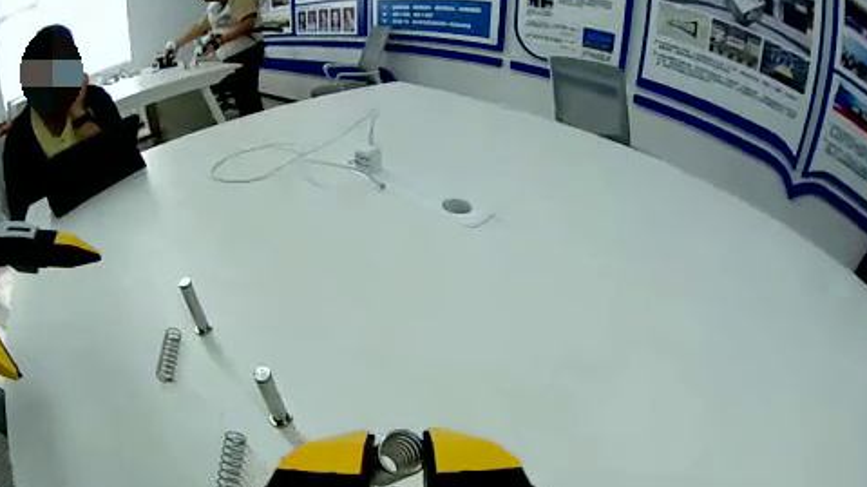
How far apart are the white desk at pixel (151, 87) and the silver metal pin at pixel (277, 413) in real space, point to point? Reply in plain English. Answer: Straight-line distance, the white desk at pixel (151, 87) to the silver metal pin at pixel (277, 413): 224.0cm.
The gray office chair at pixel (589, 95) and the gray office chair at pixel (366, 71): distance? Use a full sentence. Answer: The straight-line distance between the gray office chair at pixel (589, 95) and the gray office chair at pixel (366, 71) is 184.5cm.
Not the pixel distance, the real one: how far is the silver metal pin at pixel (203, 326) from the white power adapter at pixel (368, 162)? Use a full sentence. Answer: A straight line from the silver metal pin at pixel (203, 326) to the white power adapter at pixel (368, 162) would be 35.0cm long.
